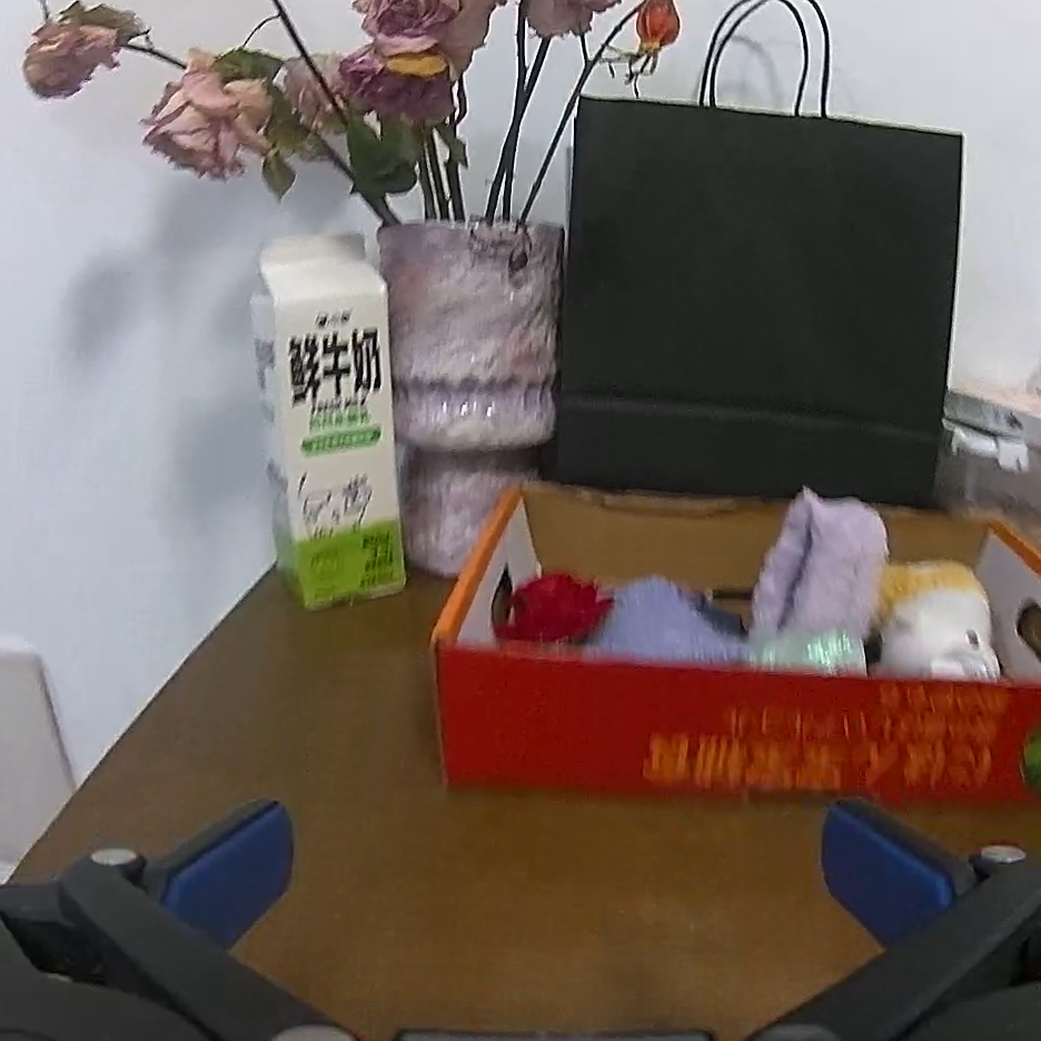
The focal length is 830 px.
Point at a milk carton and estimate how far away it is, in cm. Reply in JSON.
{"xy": [331, 429], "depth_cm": 48.8}
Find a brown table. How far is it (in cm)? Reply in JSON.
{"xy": [587, 908], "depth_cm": 29.2}
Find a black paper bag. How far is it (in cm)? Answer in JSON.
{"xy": [760, 307], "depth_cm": 49.3}
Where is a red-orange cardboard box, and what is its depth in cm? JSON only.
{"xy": [787, 741], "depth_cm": 32.9}
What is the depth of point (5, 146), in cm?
55.3
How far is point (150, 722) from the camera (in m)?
0.394
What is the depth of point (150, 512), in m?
0.694
